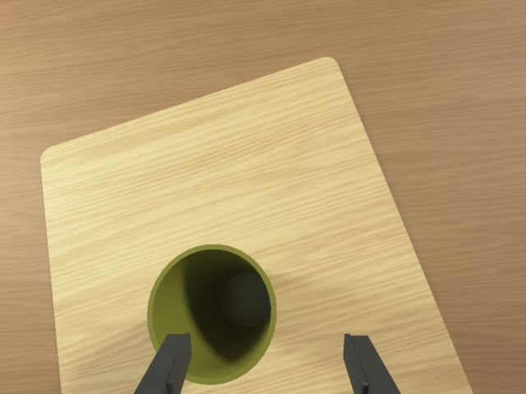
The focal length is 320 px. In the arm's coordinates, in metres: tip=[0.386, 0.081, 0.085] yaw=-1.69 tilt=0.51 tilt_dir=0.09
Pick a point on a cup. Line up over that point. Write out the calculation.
Cup: at (214, 311)
Going straight down, the gripper lands at: (287, 311)
Gap right in the picture ~ -0.058 m
Gap up in the picture ~ 0.001 m
Picture right, in the arm's axes = (cos(yaw), sin(yaw)) = (cos(-1.69), sin(-1.69)) = (-0.119, -0.993)
Picture up, in the arm's axes = (-sin(yaw), cos(yaw)) = (0.993, -0.119)
Move = gap right * picture right + gap up * picture up = -0.058 * (-0.119, -0.993) + 0.001 * (0.993, -0.119) = (0.008, 0.057) m
Target = tip + move = (0.386, 0.081) + (0.008, 0.057) = (0.394, 0.138) m
Length of the move = sqrt(0.008**2 + 0.057**2) = 0.058 m
Lined up to begin with (within 0.02 m)? 0.058 >= 0.02, so no
